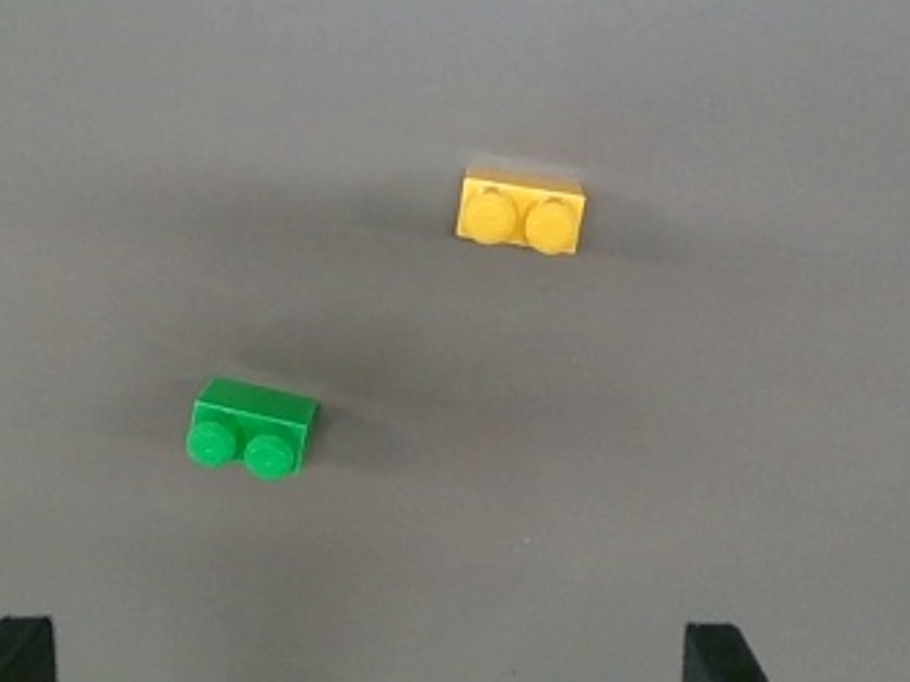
<question>Which vertical adjustment, up or down in the camera picture, aims the jaws straight at the yellow block?</question>
<answer>Up.</answer>
<question>If the hand keeps moving straight where it points, how far until the fingertips are level with the yellow block?</question>
<answer>Roughly 38.8 cm.</answer>
<question>Which direction and how far sideways to align the fingertips with the yellow block?</question>
<answer>4.9 cm right.</answer>
